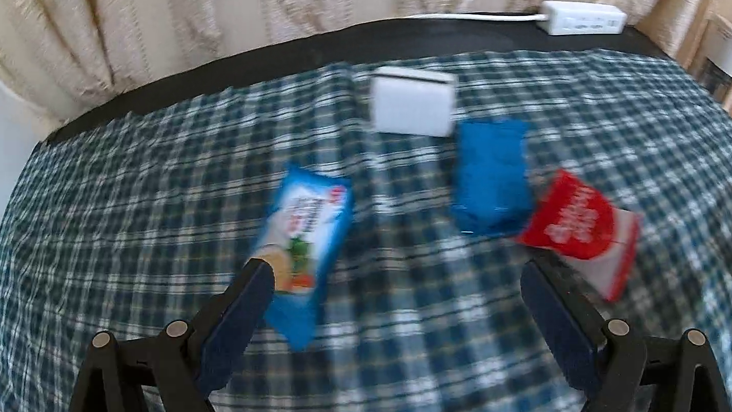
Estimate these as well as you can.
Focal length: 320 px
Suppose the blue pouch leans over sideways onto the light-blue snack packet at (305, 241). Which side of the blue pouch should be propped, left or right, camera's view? left
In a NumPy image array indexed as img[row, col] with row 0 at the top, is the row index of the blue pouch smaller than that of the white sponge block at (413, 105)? no
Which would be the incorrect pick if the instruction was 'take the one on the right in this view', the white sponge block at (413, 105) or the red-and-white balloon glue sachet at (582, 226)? the white sponge block
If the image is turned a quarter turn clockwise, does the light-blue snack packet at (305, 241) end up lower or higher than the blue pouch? higher
